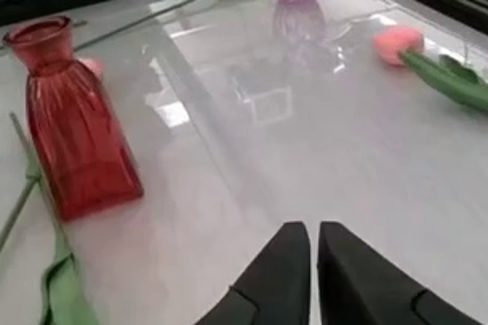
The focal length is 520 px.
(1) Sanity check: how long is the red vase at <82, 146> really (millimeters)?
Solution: My estimate is 112 millimeters.
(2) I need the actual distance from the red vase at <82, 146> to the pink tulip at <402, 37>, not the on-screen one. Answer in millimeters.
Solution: Around 261 millimeters.
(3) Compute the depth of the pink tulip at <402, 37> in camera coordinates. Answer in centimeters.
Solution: Depth: 41.5 centimeters.
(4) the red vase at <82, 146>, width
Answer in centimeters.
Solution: Around 4.6 centimeters, I'd say.
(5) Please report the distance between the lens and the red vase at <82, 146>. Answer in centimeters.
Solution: 29.8 centimeters.
